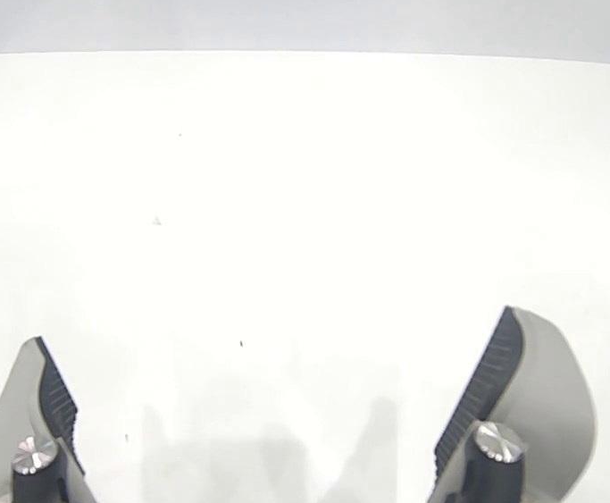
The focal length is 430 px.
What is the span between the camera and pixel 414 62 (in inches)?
14.83

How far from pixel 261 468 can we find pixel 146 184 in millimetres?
207

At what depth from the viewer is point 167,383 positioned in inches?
8.70

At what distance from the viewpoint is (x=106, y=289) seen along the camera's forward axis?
254 mm

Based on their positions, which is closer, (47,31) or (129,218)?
(129,218)

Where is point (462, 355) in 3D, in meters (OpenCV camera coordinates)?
(0.086, 0.055, 0.235)

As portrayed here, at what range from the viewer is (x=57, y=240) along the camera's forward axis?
0.903 ft

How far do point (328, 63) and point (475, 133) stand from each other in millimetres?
131

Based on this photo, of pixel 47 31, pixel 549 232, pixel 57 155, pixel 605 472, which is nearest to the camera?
pixel 605 472

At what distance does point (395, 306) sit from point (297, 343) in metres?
0.059

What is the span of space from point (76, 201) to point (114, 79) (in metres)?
0.135

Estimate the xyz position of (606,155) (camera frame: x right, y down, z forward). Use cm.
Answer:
(20.5, -6.4, 32.0)

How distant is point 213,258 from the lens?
0.879ft

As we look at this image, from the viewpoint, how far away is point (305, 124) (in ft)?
1.104

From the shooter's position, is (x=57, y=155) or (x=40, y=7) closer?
(x=57, y=155)

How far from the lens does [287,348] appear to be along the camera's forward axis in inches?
9.24

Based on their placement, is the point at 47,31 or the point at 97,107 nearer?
the point at 97,107

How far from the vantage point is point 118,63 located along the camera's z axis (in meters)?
0.384

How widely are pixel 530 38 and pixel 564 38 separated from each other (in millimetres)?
110

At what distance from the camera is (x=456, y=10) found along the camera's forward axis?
1.699 metres

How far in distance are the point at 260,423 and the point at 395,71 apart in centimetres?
29.3

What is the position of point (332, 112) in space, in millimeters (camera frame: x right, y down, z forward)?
(24, -104, 344)

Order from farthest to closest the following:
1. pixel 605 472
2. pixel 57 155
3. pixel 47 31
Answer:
1. pixel 47 31
2. pixel 57 155
3. pixel 605 472
